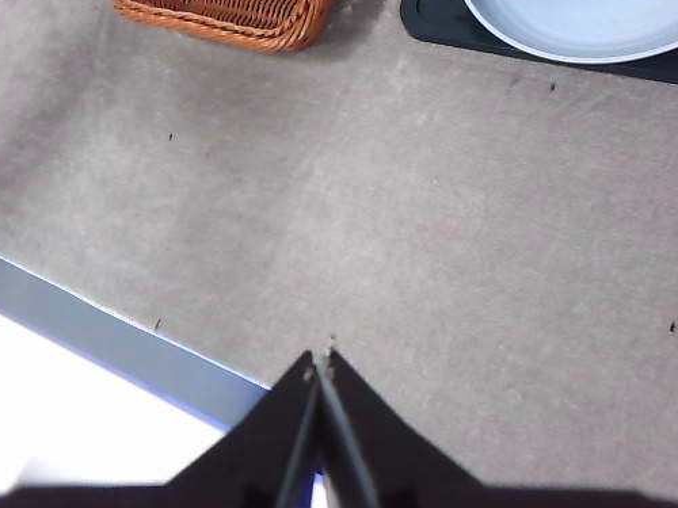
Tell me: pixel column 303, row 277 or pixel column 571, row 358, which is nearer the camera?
Pixel column 571, row 358 is in front.
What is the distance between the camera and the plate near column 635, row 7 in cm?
About 39.2 centimetres from the camera.
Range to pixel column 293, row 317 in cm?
Maybe 43.2 centimetres.
